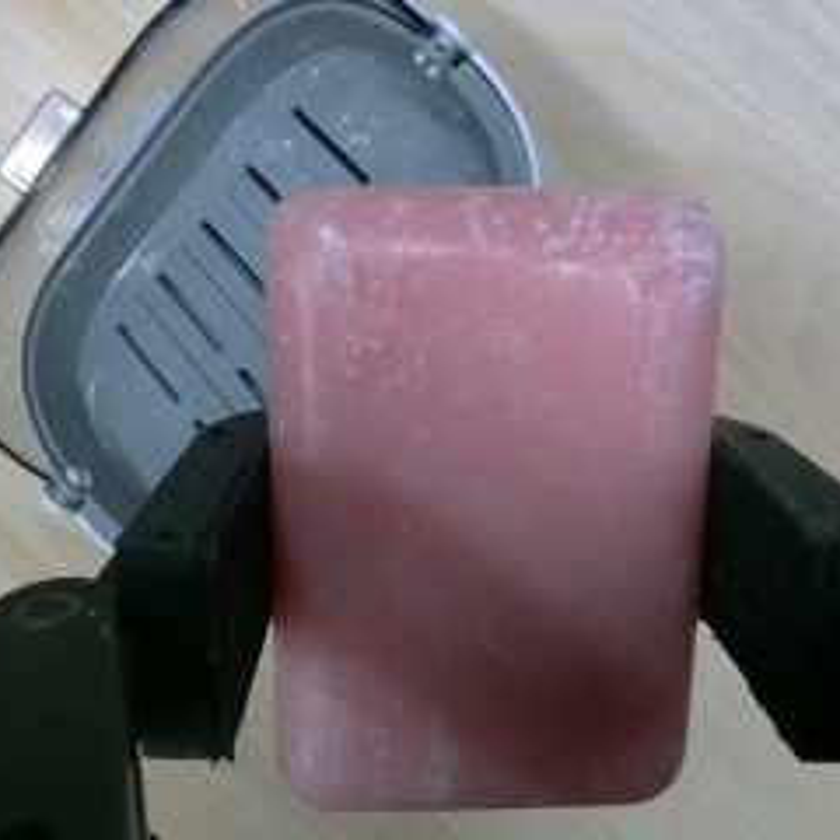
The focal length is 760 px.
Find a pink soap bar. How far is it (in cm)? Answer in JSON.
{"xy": [495, 316], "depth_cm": 7.7}
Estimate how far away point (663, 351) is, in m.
0.078
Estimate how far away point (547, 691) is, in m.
0.085
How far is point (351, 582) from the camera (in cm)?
8.4
